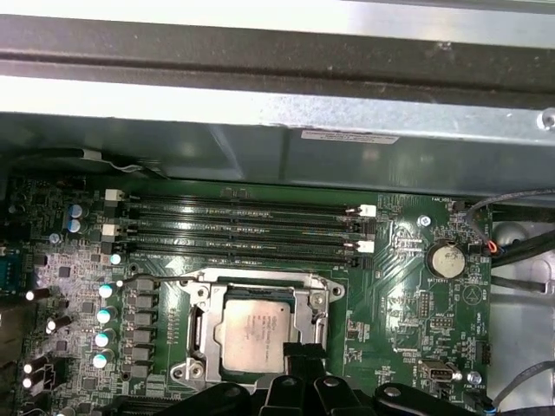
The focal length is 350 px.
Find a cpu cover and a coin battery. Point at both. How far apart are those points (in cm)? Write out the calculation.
Cpu cover: pixel (261, 284), depth ~ 20.8 cm
Coin battery: pixel (447, 256), depth ~ 20.6 cm
Gap in the image plane ~ 11.3 cm
Depth gap = 20.8 - 20.6 = 0.2 cm
Distance = sqrt(gap in the image plane**2 + depth gap**2) = sqrt(11.3**2 + 0.2**2) = 11.3 cm
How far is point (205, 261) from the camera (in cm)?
21.0
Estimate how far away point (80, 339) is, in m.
0.209
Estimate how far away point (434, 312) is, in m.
0.210
